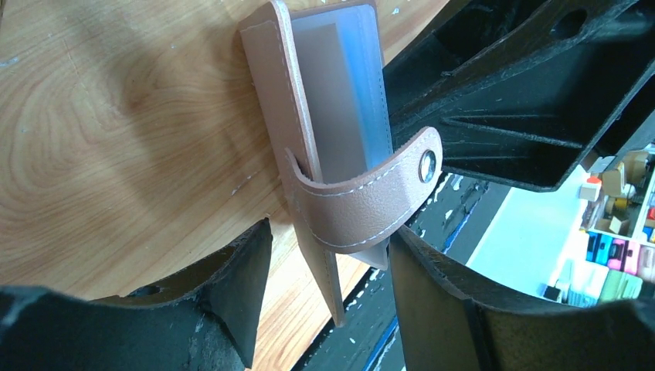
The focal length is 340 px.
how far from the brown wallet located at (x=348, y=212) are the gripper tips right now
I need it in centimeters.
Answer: 6.5 centimeters
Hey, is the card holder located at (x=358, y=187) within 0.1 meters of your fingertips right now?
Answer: yes
